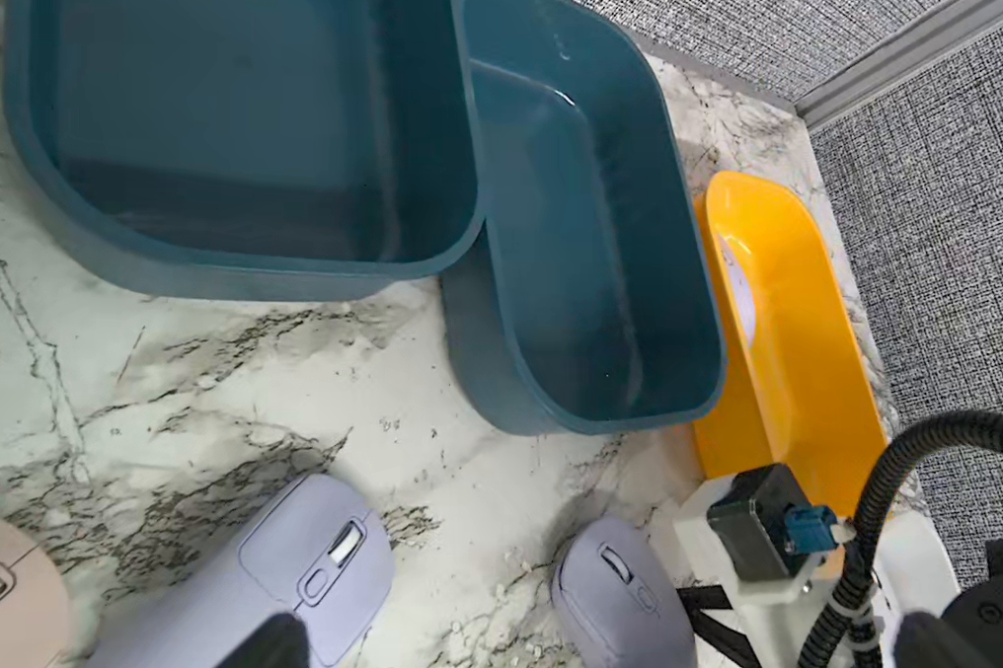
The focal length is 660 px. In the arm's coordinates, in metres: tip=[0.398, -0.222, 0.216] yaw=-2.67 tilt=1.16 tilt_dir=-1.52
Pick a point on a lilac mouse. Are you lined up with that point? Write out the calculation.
Lilac mouse: pixel (308, 559)
Spot straight below the gripper: (177, 664)
Gap right in the image ≈ 0.024 m
Gap up in the image ≈ 0.029 m
Image right, in the arm's axes = (cos(yaw), sin(yaw)) = (cos(-2.67), sin(-2.67)) = (-0.891, -0.454)
Image up, in the arm's axes = (-sin(yaw), cos(yaw)) = (0.454, -0.891)
Move = gap right * image right + gap up * image up = 0.024 * (-0.891, -0.454) + 0.029 * (0.454, -0.891) = (-0.008, -0.037) m
New position = tip + move = (0.398, -0.222) + (-0.008, -0.037) = (0.390, -0.259) m
Distance to move = sqrt((-0.008)^2 + (-0.037)^2) = 0.038 m
Lined up (within 0.02 m)? 0.038 >= 0.02, so no
